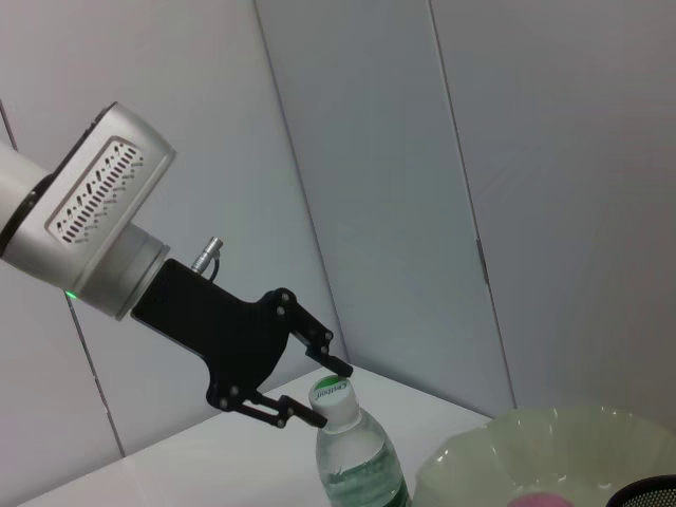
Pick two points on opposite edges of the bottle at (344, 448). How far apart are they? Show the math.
True span ≈ 5.8 cm
Endpoints: (317, 457), (387, 436)
Span in the image = √((387 - 317)² + (457 - 436)²) = 73 px
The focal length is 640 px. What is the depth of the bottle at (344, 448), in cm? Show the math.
Distance = focal length × true span / span in the image = 640 × 5.8 / 73 = 50.8 cm
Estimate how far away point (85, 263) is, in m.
0.385
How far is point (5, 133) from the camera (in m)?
0.759
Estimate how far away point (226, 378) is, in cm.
42.7
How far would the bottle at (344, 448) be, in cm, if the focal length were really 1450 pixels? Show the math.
Distance = focal length × true span / span in the image = 1450 × 5.8 / 73 = 115.2 cm
